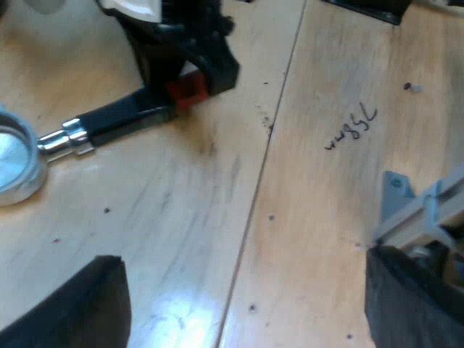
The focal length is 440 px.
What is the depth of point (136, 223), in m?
0.315
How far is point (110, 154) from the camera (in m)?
0.336
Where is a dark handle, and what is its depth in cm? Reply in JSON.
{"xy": [148, 108], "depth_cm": 33.5}
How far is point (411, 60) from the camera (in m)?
0.438
